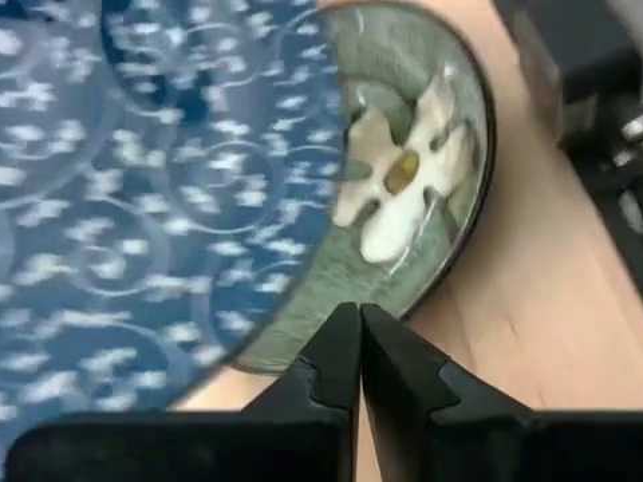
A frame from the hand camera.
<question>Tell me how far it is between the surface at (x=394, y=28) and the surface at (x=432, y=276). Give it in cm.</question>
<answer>about 14.0 centimeters</answer>
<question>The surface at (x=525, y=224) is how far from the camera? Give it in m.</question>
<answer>about 0.190 meters</answer>
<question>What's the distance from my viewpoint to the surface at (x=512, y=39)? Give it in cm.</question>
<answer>about 21.8 centimeters</answer>
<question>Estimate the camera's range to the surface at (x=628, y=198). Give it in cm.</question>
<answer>about 17.0 centimeters</answer>
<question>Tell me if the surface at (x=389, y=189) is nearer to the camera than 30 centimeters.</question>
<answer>yep</answer>
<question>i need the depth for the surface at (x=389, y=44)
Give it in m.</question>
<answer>about 0.235 meters</answer>
